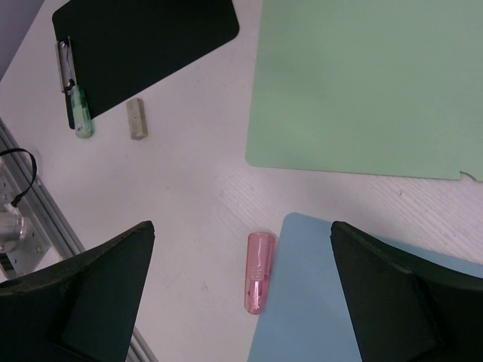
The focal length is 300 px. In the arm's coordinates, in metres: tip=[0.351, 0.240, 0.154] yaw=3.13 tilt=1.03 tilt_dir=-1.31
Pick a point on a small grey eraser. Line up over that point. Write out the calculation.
Small grey eraser: at (136, 117)
Going straight down, the gripper lands at: (309, 225)
Error right in the picture ≈ -0.219 m
Error up in the picture ≈ 0.142 m
Picture right, in the arm's axes = (cos(yaw), sin(yaw)) = (cos(3.13), sin(3.13)) = (-1.000, 0.012)
Picture up, in the arm's axes = (-sin(yaw), cos(yaw)) = (-0.012, -1.000)
Move = error right · picture right + error up · picture up = -0.219 · (-1.000, 0.012) + 0.142 · (-0.012, -1.000) = (0.217, -0.145) m
Target = tip + move = (0.351, 0.240) + (0.217, -0.145) = (0.568, 0.095) m
Length of the move = √(0.217² + (-0.145)²) = 0.261 m
Lined up already (within 0.02 m)? 0.261 ≥ 0.02, so no
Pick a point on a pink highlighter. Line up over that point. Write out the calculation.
Pink highlighter: at (260, 241)
Going straight down, the gripper lands at: (309, 225)
Error right in the picture ≈ -0.048 m
Error up in the picture ≈ -0.017 m
Picture right, in the arm's axes = (cos(yaw), sin(yaw)) = (cos(3.13), sin(3.13)) = (-1.000, 0.012)
Picture up, in the arm's axes = (-sin(yaw), cos(yaw)) = (-0.012, -1.000)
Move = error right · picture right + error up · picture up = -0.048 · (-1.000, 0.012) + (-0.017) · (-0.012, -1.000) = (0.048, 0.016) m
Target = tip + move = (0.351, 0.240) + (0.048, 0.016) = (0.399, 0.256) m
Length of the move = √(0.048² + 0.016²) = 0.051 m
Lined up already (within 0.02 m)? 0.051 ≥ 0.02, so no
